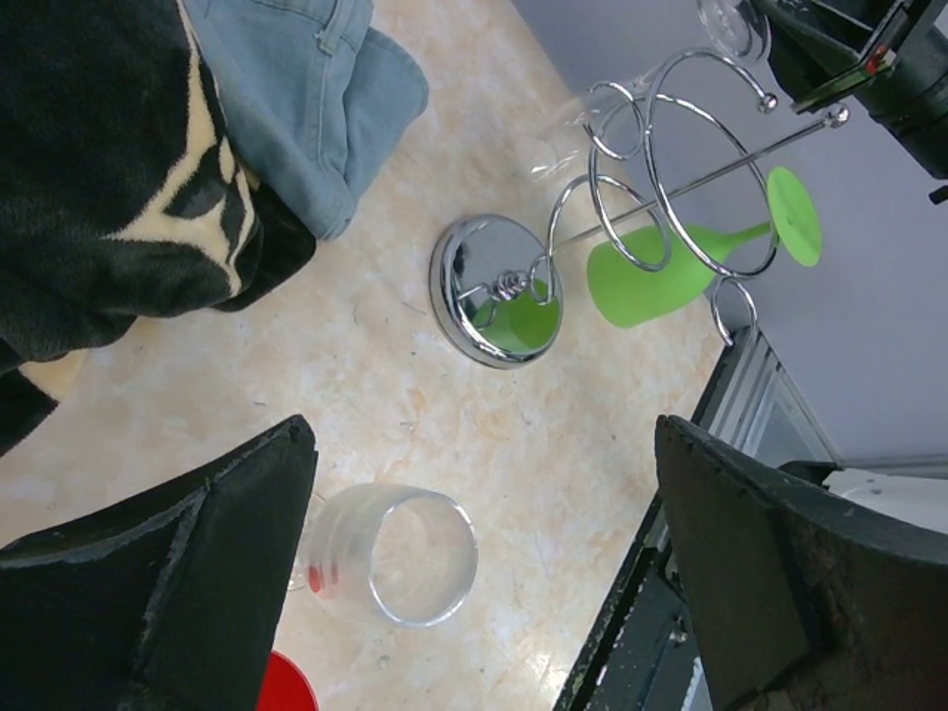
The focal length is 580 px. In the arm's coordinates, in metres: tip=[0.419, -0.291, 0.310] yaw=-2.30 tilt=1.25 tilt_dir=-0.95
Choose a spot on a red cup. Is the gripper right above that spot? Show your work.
Red cup: at (285, 685)
Spot straight below the gripper: (247, 498)
Offset right in the image ≈ -0.008 m, ignoring height (the point only appears right of the landing spot because of the viewpoint)
Offset up in the image ≈ -0.081 m
Image right, in the arm's axes = (cos(yaw), sin(yaw)) = (cos(-2.30), sin(-2.30)) = (-0.666, -0.746)
Image up, in the arm's axes = (-sin(yaw), cos(yaw)) = (0.746, -0.666)
Move = offset right × image right + offset up × image up = -0.008 × (-0.666, -0.746) + (-0.081) × (0.746, -0.666) = (-0.055, 0.060) m
Target = tip + move = (0.419, -0.291) + (-0.055, 0.060) = (0.364, -0.231) m
Length of the move = √((-0.055)² + 0.060²) = 0.081 m
Lined up (within 0.02 m)? 0.081 ≥ 0.02, so no
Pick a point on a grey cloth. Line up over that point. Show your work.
Grey cloth: at (320, 92)
Spot straight below the gripper: (247, 498)
Offset right in the image ≈ 0.004 m
Offset up in the image ≈ 0.290 m
Image right, in the arm's axes = (cos(yaw), sin(yaw)) = (cos(-2.30), sin(-2.30)) = (-0.666, -0.746)
Image up, in the arm's axes = (-sin(yaw), cos(yaw)) = (0.746, -0.666)
Move = offset right × image right + offset up × image up = 0.004 × (-0.666, -0.746) + 0.290 × (0.746, -0.666) = (0.214, -0.196) m
Target = tip + move = (0.419, -0.291) + (0.214, -0.196) = (0.633, -0.487) m
Length of the move = √(0.214² + (-0.196)²) = 0.290 m
Lined up already (within 0.02 m)? 0.290 ≥ 0.02, so no
